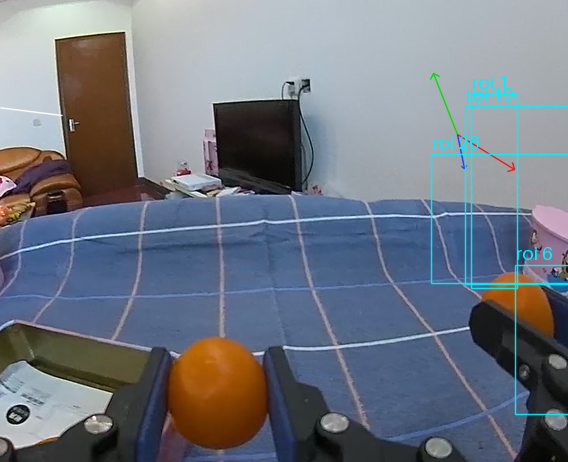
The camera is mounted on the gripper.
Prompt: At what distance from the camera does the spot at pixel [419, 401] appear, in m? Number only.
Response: 0.204

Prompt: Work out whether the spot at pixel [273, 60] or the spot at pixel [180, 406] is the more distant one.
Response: spot at pixel [273, 60]

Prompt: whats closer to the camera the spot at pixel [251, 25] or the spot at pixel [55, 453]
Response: spot at pixel [55, 453]

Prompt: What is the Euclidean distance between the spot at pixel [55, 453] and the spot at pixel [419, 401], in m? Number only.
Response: 0.218

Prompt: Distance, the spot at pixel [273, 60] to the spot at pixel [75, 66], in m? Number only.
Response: 2.956

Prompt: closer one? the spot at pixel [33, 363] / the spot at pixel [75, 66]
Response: spot at pixel [33, 363]

